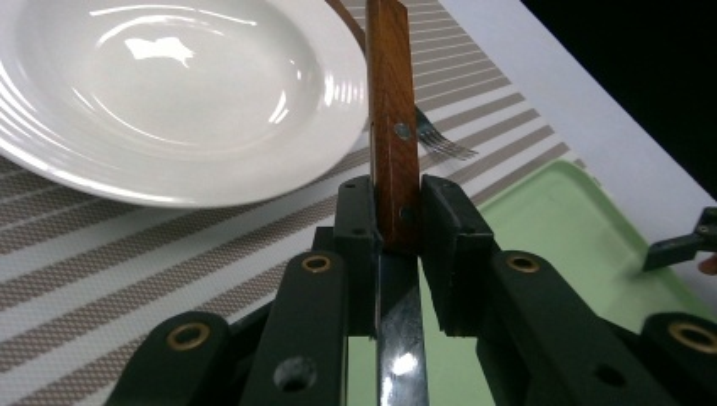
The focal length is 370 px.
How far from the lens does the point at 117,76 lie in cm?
20.3

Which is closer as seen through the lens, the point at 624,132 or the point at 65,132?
the point at 65,132

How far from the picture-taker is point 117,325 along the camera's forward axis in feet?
0.505

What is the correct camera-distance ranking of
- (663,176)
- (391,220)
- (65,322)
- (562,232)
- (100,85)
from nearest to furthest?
(391,220), (65,322), (100,85), (562,232), (663,176)

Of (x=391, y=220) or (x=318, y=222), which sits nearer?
(x=391, y=220)

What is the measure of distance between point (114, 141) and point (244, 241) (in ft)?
0.250

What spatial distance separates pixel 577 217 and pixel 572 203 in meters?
0.013

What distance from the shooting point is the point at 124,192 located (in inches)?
5.80

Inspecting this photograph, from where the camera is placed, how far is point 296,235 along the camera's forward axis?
20.7 centimetres

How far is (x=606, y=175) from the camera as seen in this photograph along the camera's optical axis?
0.372 metres

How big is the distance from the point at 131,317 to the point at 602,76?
27.64 inches

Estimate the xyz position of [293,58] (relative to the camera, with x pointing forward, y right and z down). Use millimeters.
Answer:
(251, -45, -99)

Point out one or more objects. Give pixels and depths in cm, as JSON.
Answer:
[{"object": "plate", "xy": [171, 93], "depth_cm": 21.2}, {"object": "wooden-handled knife", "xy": [389, 110], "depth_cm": 10.5}]

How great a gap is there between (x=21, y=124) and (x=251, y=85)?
12.0cm

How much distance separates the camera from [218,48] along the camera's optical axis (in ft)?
0.792

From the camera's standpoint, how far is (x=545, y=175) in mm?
322

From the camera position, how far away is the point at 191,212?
0.191 meters

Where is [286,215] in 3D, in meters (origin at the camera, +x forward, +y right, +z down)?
(0.211, -0.041, 0.007)
